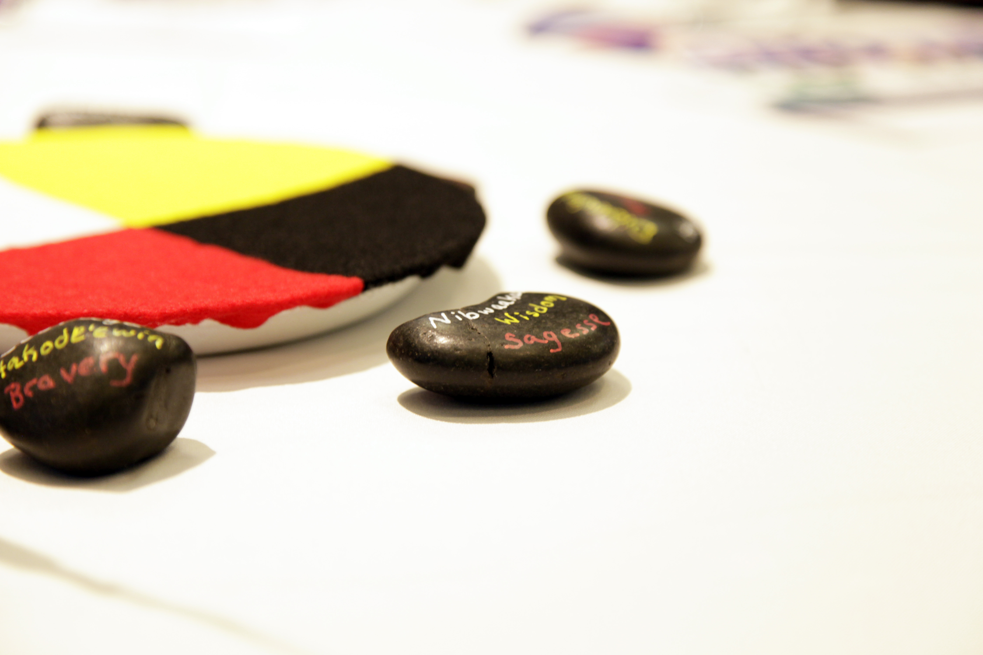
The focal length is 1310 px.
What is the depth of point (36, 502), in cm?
30.9
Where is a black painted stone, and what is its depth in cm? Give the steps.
Pixel: (507, 348)
Edge pixels: (387, 354), (617, 340)
Apparent size = √((617 - 387)² + (354 - 340)²) = 230 px
Physical size ≈ 6.1 cm
Depth = focal length × physical size / apparent size = 1310 × 6.1 / 230 = 34.7 cm
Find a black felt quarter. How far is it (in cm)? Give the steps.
Pixel: (356, 228)
Edge pixels: (155, 228), (483, 222)
Apparent size = √((483 - 155)² + (228 - 222)²) = 328 px
Physical size ≈ 10.7 cm
Depth = focal length × physical size / apparent size = 1310 × 10.7 / 328 = 42.7 cm
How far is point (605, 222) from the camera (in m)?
0.46
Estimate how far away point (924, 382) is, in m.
0.38
